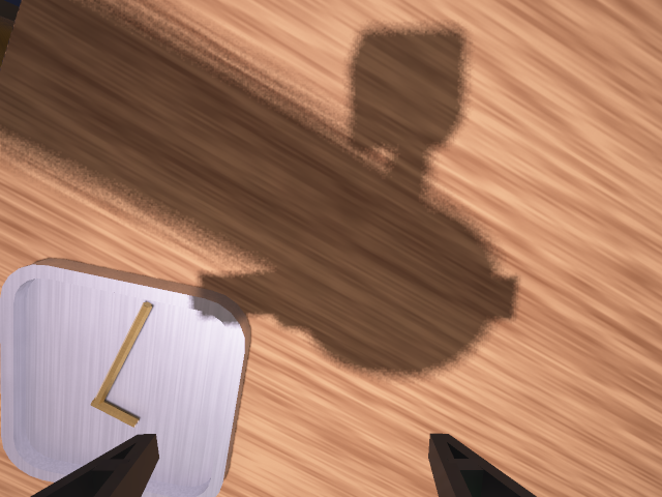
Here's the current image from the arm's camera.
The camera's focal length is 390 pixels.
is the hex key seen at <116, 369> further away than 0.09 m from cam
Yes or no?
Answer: yes
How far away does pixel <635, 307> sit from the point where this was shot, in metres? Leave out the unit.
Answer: 0.183
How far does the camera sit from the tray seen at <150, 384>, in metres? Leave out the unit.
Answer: 0.202
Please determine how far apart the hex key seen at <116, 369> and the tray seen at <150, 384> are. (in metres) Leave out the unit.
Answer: 0.019
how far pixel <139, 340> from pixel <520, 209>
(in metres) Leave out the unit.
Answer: 0.195
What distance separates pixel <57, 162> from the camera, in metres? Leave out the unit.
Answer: 0.178
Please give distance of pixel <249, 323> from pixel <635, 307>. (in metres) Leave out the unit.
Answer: 0.186
